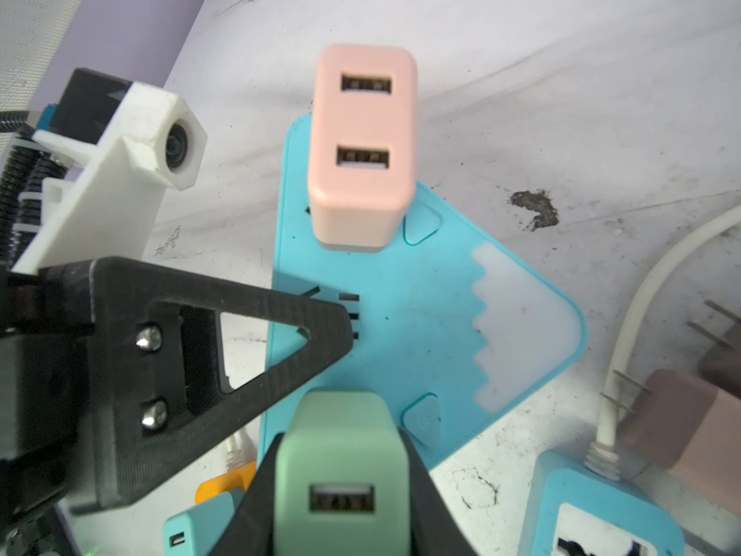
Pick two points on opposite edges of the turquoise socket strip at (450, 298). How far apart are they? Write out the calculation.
Actual span: about 11.1 cm
Edge pixels: (272, 283), (580, 310)
Span in the image = sqrt((580 - 272)^2 + (310 - 283)^2) = 309 px
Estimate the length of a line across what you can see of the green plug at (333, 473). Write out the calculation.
Actual span: about 2.5 cm
Edge pixels: (276, 473), (408, 473)
Span in the image = 408 - 276 = 132 px
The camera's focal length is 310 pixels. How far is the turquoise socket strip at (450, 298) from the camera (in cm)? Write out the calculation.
Distance = focal length * actual span / span in the image = 310 * 11.1 / 309 = 11.1 cm
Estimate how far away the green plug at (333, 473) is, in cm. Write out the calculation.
Distance = focal length * actual span / span in the image = 310 * 2.5 / 132 = 5.9 cm
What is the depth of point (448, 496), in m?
0.190
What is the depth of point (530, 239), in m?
0.205
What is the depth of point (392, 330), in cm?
11.0
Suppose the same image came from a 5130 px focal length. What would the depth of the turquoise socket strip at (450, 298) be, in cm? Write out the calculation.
Distance = focal length * actual span / span in the image = 5130 * 11.1 / 309 = 184.3 cm
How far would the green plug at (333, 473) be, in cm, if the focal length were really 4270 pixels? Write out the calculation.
Distance = focal length * actual span / span in the image = 4270 * 2.5 / 132 = 80.9 cm
